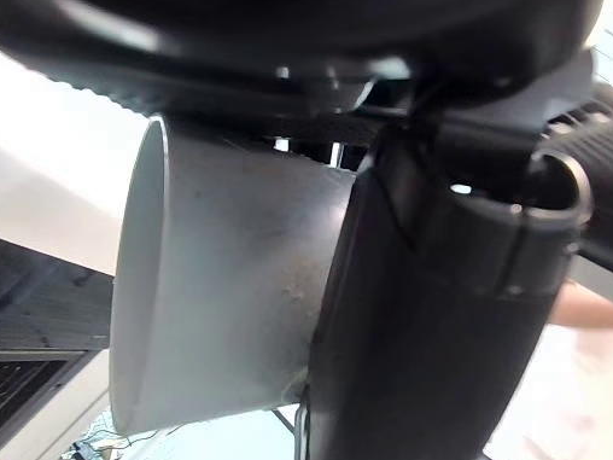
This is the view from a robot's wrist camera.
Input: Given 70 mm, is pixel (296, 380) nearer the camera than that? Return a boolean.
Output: false
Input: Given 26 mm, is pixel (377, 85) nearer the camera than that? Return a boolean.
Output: false
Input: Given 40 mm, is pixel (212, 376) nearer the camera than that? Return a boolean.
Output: false
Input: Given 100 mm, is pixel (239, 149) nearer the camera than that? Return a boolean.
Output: true
